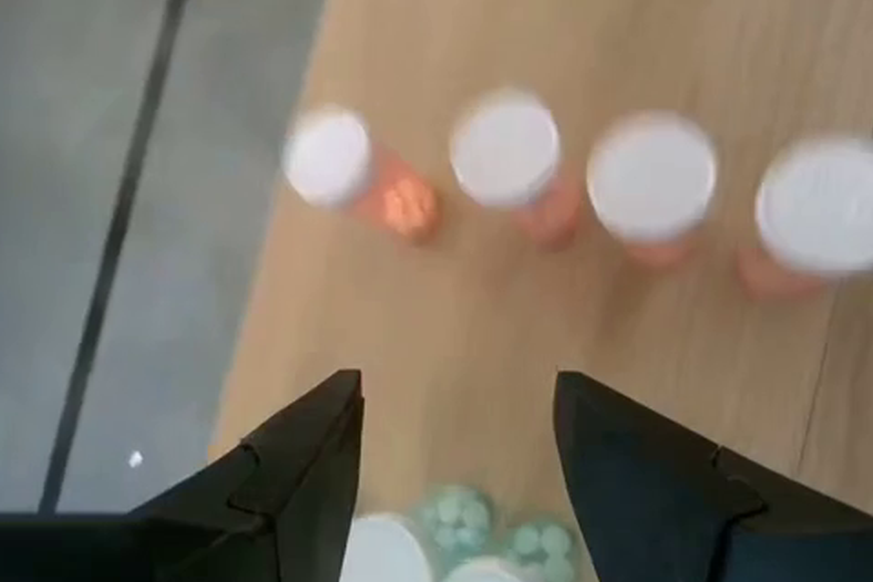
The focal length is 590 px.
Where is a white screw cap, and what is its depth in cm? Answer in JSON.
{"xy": [839, 197], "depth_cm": 11.3}
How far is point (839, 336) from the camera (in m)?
0.282
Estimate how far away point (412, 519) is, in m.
0.204
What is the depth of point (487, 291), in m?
0.203
